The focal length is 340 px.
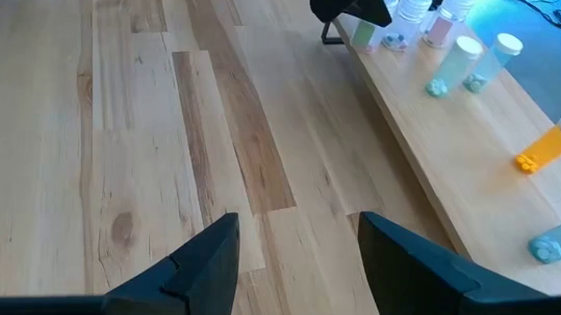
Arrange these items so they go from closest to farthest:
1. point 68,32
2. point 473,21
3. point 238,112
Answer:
point 238,112
point 68,32
point 473,21

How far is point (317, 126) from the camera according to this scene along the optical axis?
1.260ft

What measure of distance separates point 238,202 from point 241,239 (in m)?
0.037

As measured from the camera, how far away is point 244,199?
1.027 ft

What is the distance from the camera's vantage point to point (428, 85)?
0.380m

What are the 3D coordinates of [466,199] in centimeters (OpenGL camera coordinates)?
(16.7, -3.7, -30.3)

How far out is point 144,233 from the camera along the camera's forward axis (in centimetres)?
27.6

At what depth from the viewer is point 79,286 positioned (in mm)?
244

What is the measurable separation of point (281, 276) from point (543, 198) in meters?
0.261

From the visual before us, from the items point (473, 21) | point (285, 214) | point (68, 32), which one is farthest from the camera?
point (473, 21)

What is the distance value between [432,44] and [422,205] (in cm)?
21.4

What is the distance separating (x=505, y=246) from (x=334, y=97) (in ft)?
0.772

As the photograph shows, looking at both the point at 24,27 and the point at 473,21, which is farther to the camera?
the point at 473,21

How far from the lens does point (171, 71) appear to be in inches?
15.41

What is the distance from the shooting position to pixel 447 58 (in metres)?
0.349

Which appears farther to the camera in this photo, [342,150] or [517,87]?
[517,87]

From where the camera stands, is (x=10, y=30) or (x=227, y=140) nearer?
(x=227, y=140)

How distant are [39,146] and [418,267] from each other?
1.138ft

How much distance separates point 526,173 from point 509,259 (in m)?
0.107

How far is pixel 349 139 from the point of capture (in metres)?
0.382

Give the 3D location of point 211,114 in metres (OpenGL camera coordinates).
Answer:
(-0.075, 0.046, -0.365)

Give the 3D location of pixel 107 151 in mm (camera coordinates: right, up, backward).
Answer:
(-164, 6, -315)

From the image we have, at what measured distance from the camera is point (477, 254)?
0.893 ft
